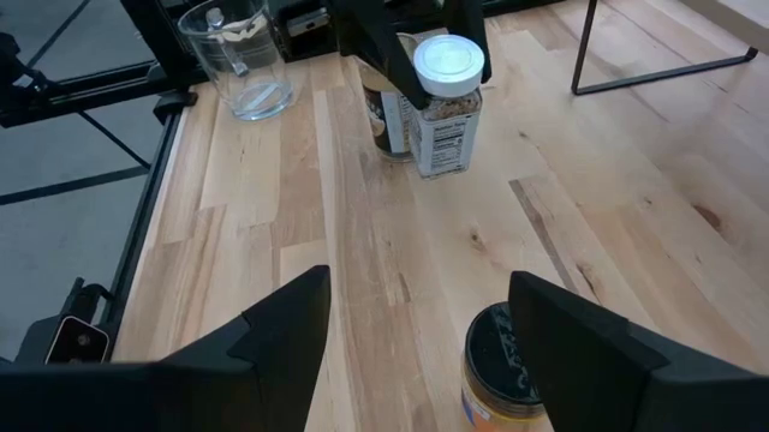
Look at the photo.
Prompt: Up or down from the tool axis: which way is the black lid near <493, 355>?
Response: Down

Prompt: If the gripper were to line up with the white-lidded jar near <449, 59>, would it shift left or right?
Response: Right

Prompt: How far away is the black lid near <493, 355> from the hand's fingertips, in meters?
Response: 0.076 meters

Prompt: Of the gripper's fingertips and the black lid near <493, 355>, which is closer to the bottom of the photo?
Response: The black lid near <493, 355>

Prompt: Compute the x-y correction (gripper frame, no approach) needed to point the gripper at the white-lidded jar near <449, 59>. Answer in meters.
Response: Right 0.029 meters, then up 0.064 meters

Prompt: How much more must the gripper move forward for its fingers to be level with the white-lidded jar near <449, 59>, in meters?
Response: 0.168 meters

